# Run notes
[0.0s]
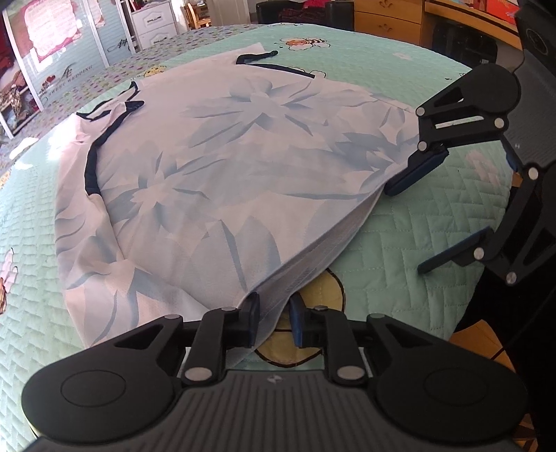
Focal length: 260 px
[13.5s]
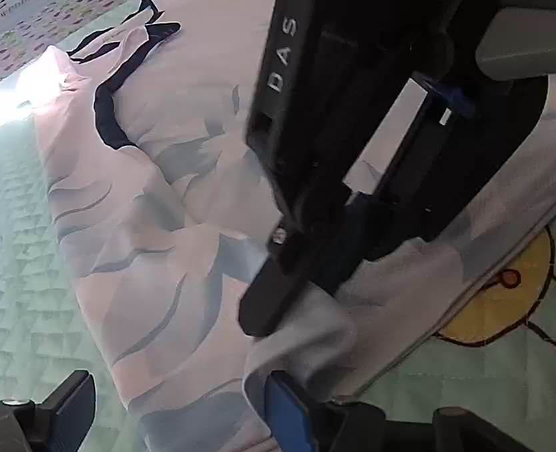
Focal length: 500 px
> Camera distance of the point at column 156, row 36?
Roughly 52.8 cm.
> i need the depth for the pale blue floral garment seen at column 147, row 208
Somewhere near 26.2 cm.
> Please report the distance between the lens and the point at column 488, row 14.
The point at column 488, row 14 sits about 12.2 cm away.
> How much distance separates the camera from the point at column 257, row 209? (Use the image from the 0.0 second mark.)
It's roughly 20.5 cm from the lens.
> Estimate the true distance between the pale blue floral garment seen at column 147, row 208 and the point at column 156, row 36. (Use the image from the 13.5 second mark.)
34.4 cm
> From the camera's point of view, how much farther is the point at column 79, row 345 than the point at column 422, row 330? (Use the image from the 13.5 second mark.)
By about 5.5 cm.
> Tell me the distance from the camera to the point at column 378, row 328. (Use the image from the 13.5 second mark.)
It's 17.4 cm away.
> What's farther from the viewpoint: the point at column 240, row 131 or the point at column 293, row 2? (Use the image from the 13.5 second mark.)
The point at column 240, row 131 is the more distant one.
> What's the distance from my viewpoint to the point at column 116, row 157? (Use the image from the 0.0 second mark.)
Approximately 29.8 cm.
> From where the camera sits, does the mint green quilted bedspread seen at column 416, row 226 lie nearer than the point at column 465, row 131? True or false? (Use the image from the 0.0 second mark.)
False
